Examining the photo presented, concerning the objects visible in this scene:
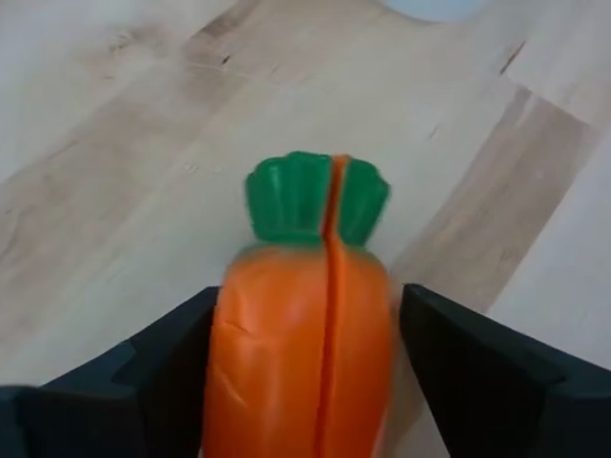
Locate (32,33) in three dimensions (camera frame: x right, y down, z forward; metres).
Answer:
(-0.093, -0.066, 0.132)

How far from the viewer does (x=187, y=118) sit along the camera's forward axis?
12.5cm

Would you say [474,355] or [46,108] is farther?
[46,108]

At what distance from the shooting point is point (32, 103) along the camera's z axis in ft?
0.40

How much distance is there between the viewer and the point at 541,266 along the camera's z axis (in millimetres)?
118

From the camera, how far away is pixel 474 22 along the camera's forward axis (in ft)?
0.49

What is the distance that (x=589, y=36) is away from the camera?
0.498 feet

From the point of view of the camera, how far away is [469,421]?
0.256ft

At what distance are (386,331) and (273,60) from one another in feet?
0.32

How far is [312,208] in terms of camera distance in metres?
0.09

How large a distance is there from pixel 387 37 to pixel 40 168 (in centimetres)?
12.0

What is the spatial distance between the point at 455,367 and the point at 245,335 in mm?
41

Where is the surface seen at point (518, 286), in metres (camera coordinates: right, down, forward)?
(0.057, 0.016, 0.115)

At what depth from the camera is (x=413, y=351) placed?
10.0 centimetres

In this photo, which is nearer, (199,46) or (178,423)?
(178,423)

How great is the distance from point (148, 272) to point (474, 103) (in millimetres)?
113

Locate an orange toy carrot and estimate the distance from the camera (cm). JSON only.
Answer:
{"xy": [299, 350], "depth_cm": 7.2}

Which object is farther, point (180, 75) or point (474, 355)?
point (180, 75)
